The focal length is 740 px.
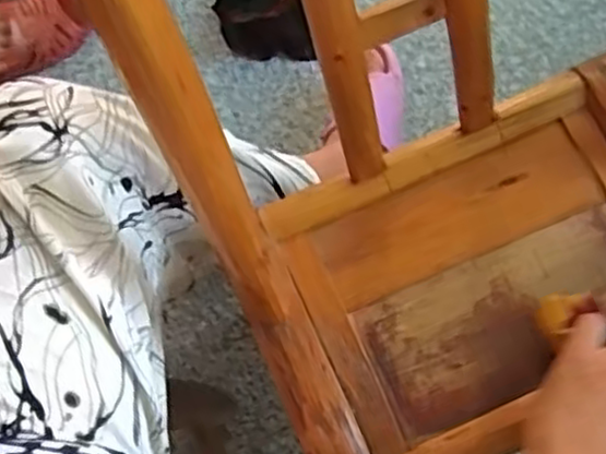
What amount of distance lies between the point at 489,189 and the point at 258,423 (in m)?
0.421

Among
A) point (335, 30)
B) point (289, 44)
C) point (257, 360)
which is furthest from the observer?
point (289, 44)

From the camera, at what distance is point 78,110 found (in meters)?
0.566

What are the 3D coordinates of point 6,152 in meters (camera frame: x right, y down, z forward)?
(-0.194, -0.047, 0.530)

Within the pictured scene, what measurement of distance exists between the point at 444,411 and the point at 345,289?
12.3 centimetres

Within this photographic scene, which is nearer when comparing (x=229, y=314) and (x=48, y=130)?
(x=48, y=130)

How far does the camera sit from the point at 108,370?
0.517 m

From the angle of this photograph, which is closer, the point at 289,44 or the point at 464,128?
the point at 464,128

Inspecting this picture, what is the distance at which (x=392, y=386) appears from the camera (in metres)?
0.555

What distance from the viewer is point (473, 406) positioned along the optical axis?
0.541 m

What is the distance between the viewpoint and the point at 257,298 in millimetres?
544

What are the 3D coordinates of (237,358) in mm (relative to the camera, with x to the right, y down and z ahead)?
(-76, 156, 882)

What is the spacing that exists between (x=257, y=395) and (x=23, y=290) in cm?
40.5

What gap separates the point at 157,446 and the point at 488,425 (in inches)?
9.44

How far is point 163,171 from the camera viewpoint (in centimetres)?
61.3

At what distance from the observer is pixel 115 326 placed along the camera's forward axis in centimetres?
52.4

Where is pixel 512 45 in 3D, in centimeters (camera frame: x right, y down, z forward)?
(26.7, -22.9, 94.3)

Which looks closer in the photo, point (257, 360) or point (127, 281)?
point (127, 281)

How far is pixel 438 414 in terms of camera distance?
1.786ft

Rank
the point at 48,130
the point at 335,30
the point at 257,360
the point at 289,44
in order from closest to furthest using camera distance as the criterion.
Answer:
the point at 335,30 < the point at 48,130 < the point at 257,360 < the point at 289,44

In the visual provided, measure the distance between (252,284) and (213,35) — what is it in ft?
1.774

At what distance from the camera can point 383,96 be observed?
2.921 ft

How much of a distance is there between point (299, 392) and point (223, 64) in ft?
1.812
